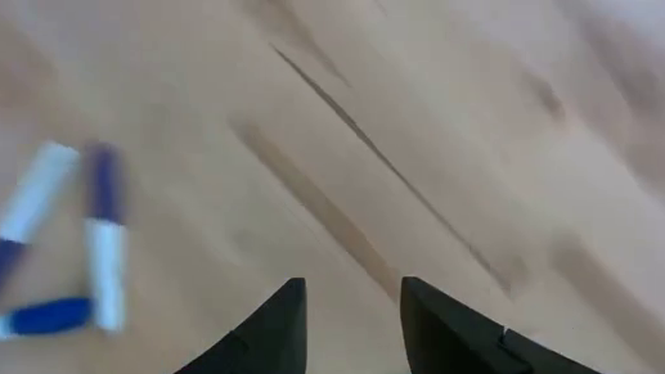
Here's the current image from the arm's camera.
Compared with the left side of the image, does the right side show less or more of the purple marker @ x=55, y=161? less
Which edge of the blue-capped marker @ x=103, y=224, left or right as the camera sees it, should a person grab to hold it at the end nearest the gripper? right
